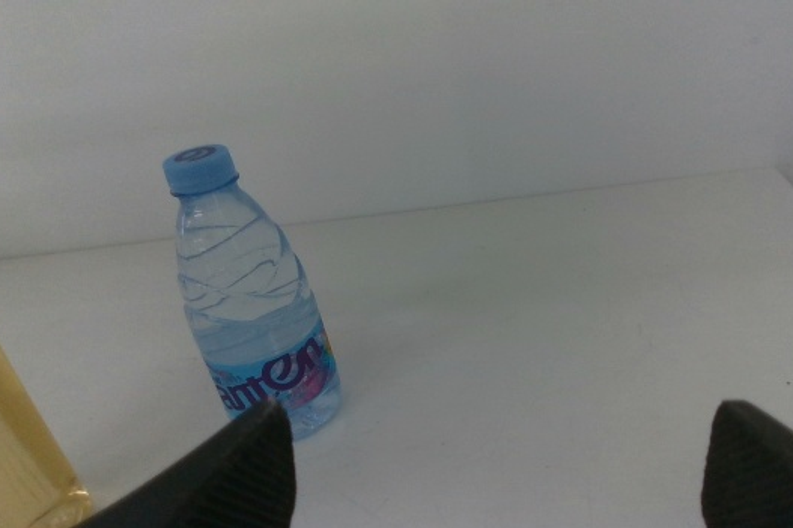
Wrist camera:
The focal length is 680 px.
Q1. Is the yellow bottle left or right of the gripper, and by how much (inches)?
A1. left by 8.6 inches

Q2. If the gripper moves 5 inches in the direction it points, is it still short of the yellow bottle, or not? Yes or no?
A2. yes

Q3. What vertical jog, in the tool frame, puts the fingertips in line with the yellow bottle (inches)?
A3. down by 6.0 inches

